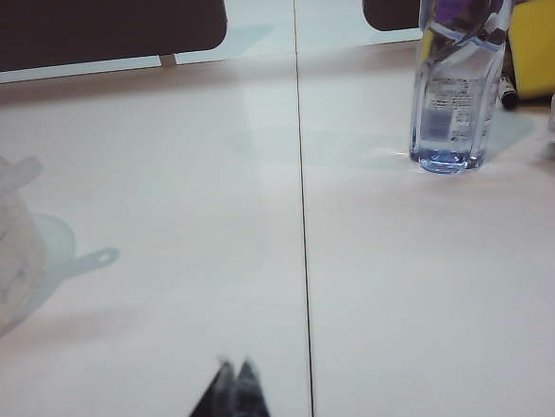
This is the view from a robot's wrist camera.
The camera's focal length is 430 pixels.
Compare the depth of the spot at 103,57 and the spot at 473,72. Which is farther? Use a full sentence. Of the two, the spot at 103,57 and the spot at 473,72, the farther is the spot at 103,57.
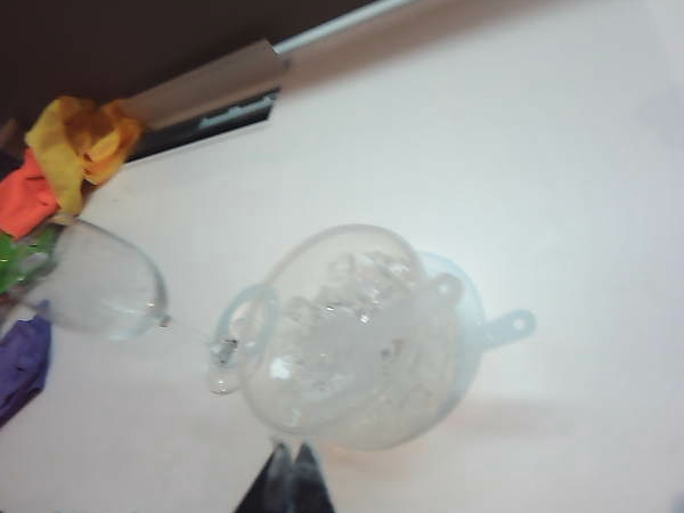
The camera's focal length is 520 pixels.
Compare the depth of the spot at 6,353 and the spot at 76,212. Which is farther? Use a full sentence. Of the two, the spot at 6,353 and the spot at 76,212, the farther is the spot at 76,212.
